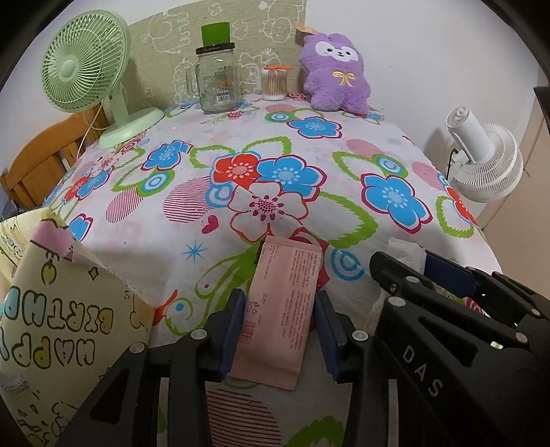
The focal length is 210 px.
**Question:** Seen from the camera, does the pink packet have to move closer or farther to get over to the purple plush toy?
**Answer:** Farther.

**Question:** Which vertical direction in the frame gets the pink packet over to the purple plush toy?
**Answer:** Up.

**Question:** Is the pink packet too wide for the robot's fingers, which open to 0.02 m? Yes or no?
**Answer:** Yes.

